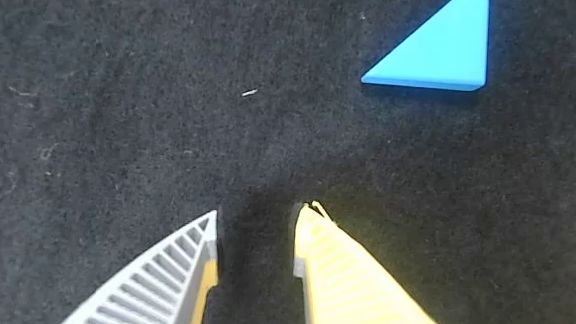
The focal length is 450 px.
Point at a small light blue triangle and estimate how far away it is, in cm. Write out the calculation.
Location: (442, 43)
Endpoints: (423, 23), (479, 88)
Span in pixels = √((479 − 423)² + (88 − 23)²) = 86 px
True span ≈ 2.4 cm
Distance from the camera = focal length × true span / span in pixels = 450 × 2.4 / 86 = 12.6 cm
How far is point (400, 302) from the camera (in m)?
0.089
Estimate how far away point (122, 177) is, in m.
0.133
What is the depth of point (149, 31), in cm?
13.3
